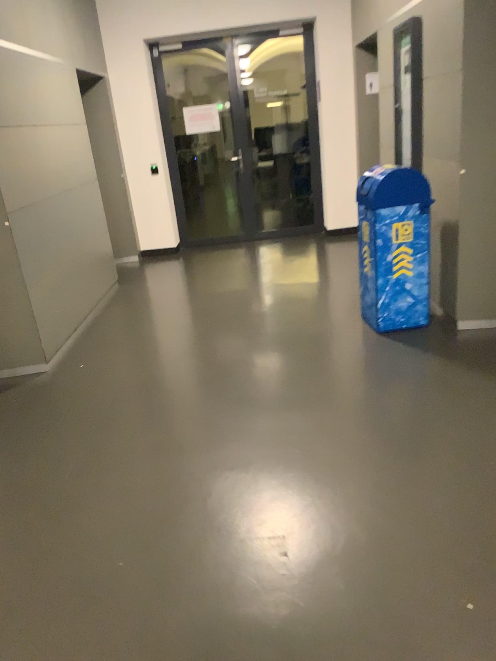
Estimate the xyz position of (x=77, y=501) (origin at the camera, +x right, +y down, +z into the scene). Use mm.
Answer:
(-733, 769, 2365)

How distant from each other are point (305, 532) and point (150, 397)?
1.45 metres

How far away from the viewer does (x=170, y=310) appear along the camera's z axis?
183 inches

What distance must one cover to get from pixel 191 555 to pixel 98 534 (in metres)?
0.42

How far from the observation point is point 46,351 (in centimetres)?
373

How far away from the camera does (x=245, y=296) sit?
4.74m

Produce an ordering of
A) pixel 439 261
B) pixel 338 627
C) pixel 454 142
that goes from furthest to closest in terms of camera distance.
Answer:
pixel 439 261 > pixel 454 142 > pixel 338 627

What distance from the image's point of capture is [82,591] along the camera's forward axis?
189 centimetres

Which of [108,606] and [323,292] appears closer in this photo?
[108,606]

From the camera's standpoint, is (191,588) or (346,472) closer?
(191,588)

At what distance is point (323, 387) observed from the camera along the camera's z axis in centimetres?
307

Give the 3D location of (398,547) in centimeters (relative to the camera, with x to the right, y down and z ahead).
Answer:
(52, 78, 189)

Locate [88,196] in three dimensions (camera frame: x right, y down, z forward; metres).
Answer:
(-1.42, -1.14, 4.90)

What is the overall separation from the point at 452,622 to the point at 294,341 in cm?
228

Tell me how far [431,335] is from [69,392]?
2.34 meters

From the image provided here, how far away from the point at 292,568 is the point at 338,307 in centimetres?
261

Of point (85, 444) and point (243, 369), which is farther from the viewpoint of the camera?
point (243, 369)

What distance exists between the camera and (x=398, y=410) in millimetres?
2734

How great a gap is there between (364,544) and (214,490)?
678 mm

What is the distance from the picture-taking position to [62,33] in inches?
183

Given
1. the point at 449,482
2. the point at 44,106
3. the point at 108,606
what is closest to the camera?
the point at 108,606

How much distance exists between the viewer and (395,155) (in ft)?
15.4

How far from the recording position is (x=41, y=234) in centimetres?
381
